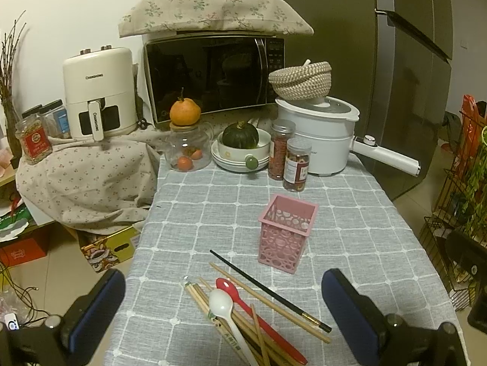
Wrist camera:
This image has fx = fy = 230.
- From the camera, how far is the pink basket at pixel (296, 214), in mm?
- Roughly 368 mm
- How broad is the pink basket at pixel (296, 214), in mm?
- Roughly 69 mm
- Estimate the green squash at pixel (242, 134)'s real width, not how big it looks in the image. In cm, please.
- Roughly 9.5 cm
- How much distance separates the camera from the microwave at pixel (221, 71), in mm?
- Roughly 598 mm
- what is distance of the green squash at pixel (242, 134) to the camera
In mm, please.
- Roughly 578 mm
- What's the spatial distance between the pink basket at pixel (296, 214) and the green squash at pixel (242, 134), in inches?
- Roughly 11.7 in
